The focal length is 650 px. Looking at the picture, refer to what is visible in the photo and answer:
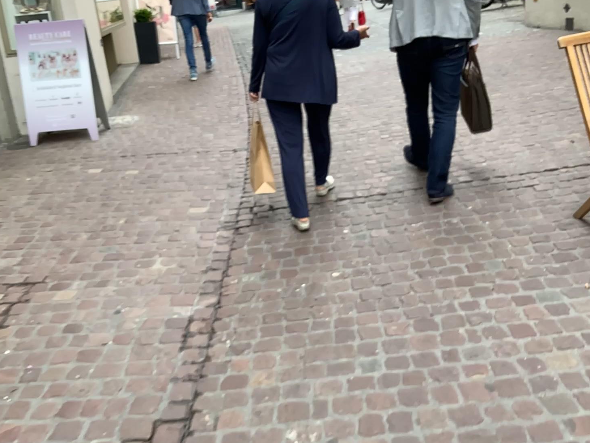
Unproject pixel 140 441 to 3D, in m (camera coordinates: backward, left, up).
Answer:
(-2.17, 0.51, -0.72)

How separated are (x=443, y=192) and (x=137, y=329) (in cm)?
188

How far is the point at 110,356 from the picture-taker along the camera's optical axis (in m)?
2.66

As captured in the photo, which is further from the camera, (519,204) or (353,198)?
(353,198)

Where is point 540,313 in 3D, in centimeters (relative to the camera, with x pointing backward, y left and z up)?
(-251, -95, -36)

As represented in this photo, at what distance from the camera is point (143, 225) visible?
156 inches

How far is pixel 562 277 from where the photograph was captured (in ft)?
8.96

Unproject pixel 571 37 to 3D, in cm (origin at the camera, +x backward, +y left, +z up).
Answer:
(-304, -132, 88)

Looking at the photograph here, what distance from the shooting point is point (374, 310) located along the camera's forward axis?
2.73 metres

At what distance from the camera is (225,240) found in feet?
12.0

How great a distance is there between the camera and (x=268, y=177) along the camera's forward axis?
174 inches

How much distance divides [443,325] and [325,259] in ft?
2.89

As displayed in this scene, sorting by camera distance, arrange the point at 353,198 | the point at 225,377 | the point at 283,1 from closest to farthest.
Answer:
the point at 225,377 < the point at 283,1 < the point at 353,198

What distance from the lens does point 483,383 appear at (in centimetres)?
218

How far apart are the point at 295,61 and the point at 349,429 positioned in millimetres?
2044

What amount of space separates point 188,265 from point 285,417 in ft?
4.58

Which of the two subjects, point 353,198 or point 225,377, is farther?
point 353,198

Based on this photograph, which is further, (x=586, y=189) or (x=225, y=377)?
(x=586, y=189)

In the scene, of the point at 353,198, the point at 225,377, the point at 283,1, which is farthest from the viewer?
the point at 353,198

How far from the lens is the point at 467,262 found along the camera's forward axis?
2.99 meters

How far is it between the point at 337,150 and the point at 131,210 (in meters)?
1.63

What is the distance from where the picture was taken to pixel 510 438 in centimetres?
194

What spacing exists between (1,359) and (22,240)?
1.32 m
